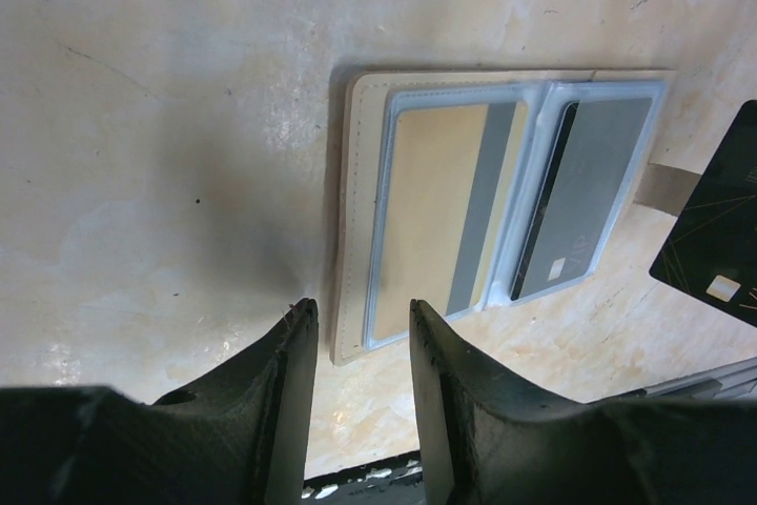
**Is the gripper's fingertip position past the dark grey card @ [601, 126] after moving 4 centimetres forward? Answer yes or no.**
No.

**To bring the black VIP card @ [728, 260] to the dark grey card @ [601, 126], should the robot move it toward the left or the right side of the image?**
Left.

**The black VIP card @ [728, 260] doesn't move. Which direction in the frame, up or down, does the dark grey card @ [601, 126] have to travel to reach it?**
Down.

